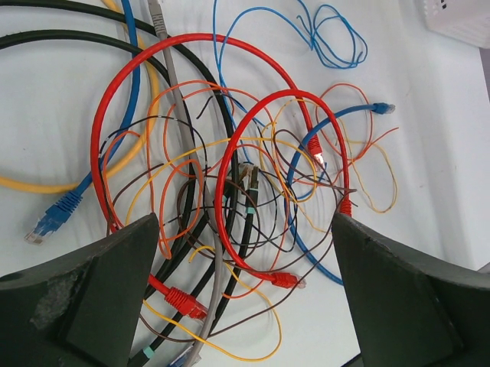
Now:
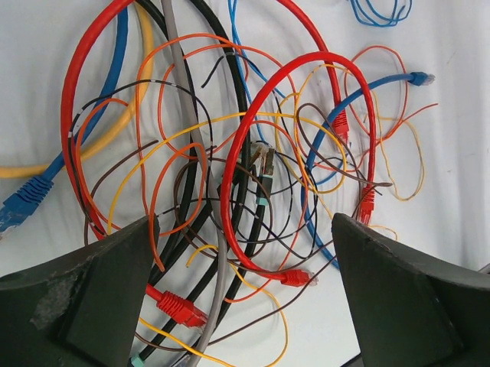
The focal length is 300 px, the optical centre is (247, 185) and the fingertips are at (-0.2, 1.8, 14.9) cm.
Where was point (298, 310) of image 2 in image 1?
[289, 312]
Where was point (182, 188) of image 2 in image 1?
[184, 201]
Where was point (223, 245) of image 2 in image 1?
[219, 246]
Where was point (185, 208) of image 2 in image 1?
[187, 217]
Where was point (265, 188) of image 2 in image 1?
[252, 199]
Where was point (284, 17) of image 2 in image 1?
[261, 66]
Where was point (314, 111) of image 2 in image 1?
[290, 136]
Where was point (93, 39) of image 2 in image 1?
[115, 88]
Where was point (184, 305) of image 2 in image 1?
[188, 298]
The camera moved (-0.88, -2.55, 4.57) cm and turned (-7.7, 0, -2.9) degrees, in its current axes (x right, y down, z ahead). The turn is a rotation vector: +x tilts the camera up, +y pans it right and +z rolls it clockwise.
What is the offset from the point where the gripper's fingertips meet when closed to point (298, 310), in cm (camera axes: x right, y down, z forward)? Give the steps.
In image 1: (289, 312)
Lens distortion: small
Corrected for the turn = (289, 312) rotated by (7.7, 0, 2.9) degrees = (282, 269)
Disparity in y = 269 − 310 = -41 px
Pixels from centre = 269 − 185 = 84 px
Depth = (focal length × move down − pixels from centre × move ahead) ÷ disparity = (300 × (-2.55) − 84 × 4.57) ÷ (-41) = (-765 − 383.88) ÷ (-41) = -1148.88 ÷ (-41) = 28.0 cm
Right of the camera = (x − centre x) × depth ÷ focal length = (298 − 247) × 28.0 ÷ 300 = 4.8 cm
Down from the camera = (y − centre y) × depth ÷ focal length = (310 − 185) × 28.0 ÷ 300 = 11.7 cm
From the fingertips = (right, down, depth) − fingertips = (4.8, 11.7, 28.0) − (-0.2, 1.8, 14.9) = (5.0, 9.9, 13.1) cm
Between the fingers? no
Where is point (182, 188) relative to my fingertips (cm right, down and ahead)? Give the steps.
In image 1: (184, 201)
Lens distortion: small
Corrected for the turn = (184, 201) rotated by (7.7, 0, 2.9) degrees = (184, 157)
Disparity in y = 157 − 188 = -31 px
Pixels from centre = 157 − 185 = -28 px
Depth = (focal length × move down − pixels from centre × move ahead) ÷ disparity = (300 × (-2.55) − (-28) × 4.57) ÷ (-31) = (-765 − (-127.96)) ÷ (-31) = -637.04 ÷ (-31) = 20.5 cm
Right of the camera = (x − centre x) × depth ÷ focal length = (182 − 247) × 20.5 ÷ 300 = -4.4 cm
Down from the camera = (y − centre y) × depth ÷ focal length = (188 − 185) × 20.5 ÷ 300 = 0.2 cm
From the fingertips = (right, down, depth) − fingertips = (-4.4, 0.2, 20.5) − (-0.2, 1.8, 14.9) = (-4.2, -1.6, 5.6) cm
Between the fingers? no
